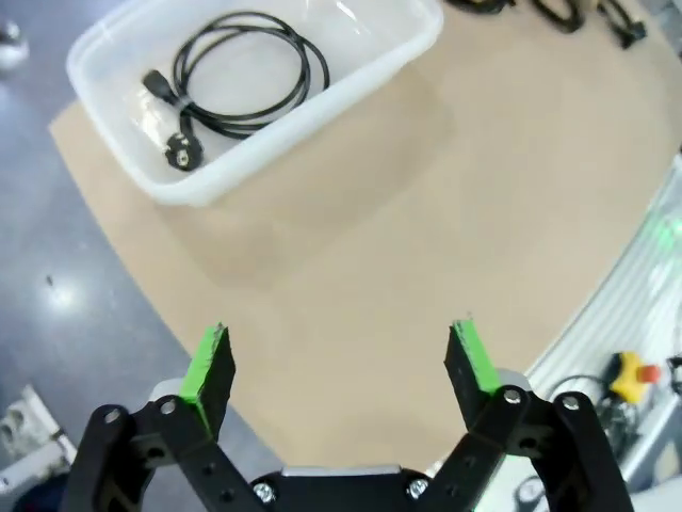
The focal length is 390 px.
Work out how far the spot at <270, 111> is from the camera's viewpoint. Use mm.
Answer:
It's about 373 millimeters away.
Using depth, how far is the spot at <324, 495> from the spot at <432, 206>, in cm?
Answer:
That's roughly 38.0 centimeters.
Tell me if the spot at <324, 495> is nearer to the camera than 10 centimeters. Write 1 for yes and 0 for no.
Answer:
1
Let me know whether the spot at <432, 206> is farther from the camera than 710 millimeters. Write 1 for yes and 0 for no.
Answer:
0
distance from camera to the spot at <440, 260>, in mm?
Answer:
I'd say 415 millimeters.
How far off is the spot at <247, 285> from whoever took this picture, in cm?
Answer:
The depth is 38.0 centimeters.
